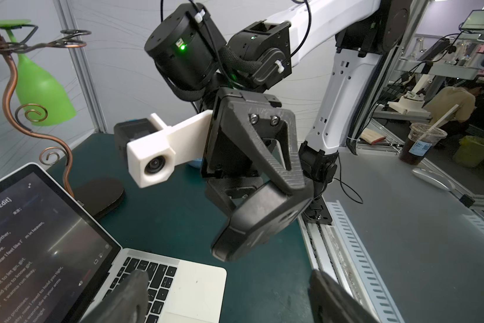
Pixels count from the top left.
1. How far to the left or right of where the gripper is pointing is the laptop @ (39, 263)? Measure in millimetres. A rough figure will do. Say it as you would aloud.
two hundred sixty-six millimetres left
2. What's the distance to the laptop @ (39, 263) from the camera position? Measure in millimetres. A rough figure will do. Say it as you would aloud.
two hundred seventy-six millimetres
